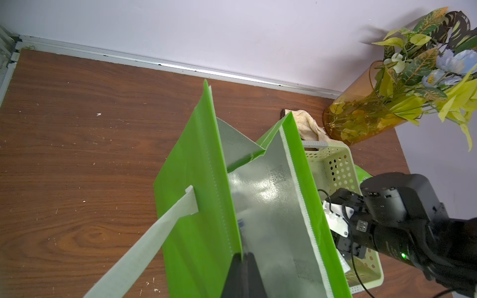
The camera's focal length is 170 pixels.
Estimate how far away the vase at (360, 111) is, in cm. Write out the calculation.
True size ≈ 14.6 cm
Opposite edges: (349, 86), (371, 136)
Size in pixels = √((371 − 349)² + (136 − 86)²) = 55 px
Distance from the camera = focal length × true size ÷ size in pixels = 170 × 14.6 ÷ 55 = 45.1 cm
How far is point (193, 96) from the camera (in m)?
0.450
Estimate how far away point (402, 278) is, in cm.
46.4
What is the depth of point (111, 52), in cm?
42.2
